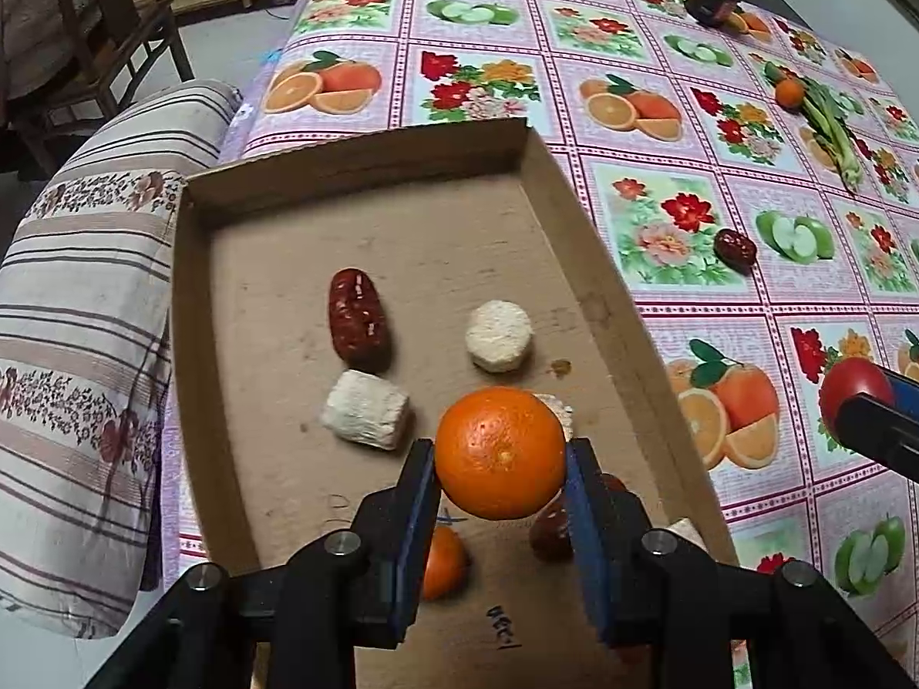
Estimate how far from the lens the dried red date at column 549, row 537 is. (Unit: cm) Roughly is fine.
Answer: ~19 centimeters.
